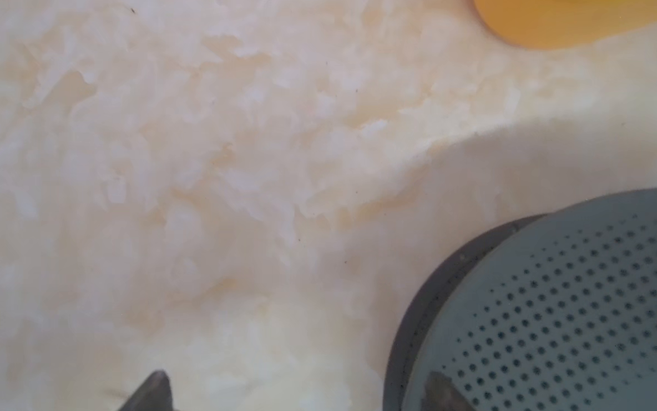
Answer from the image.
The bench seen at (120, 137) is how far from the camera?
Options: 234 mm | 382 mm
234 mm
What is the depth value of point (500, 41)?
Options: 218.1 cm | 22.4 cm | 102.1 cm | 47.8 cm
22.4 cm
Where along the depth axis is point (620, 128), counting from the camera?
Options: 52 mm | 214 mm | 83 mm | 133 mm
214 mm
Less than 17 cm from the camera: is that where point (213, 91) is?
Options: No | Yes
No
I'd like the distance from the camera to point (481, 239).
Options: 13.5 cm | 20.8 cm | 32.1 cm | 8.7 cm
20.8 cm
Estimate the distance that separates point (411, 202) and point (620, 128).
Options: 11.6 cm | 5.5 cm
11.6 cm
